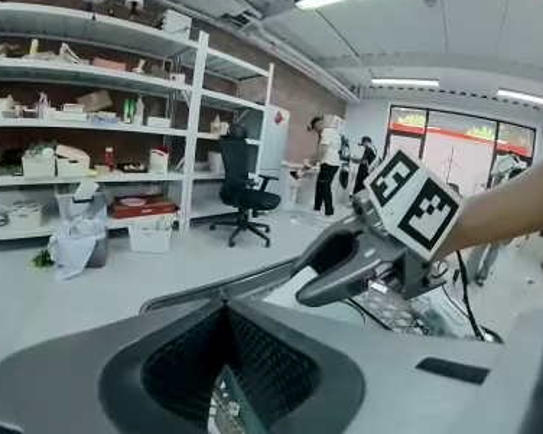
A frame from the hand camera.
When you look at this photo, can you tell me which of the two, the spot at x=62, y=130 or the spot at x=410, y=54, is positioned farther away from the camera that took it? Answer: spot at x=410, y=54
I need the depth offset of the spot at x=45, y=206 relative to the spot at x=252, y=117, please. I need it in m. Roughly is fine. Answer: -1.2
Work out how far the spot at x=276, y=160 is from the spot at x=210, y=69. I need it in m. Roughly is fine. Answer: 1.5
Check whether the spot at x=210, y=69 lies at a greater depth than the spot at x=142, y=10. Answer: yes
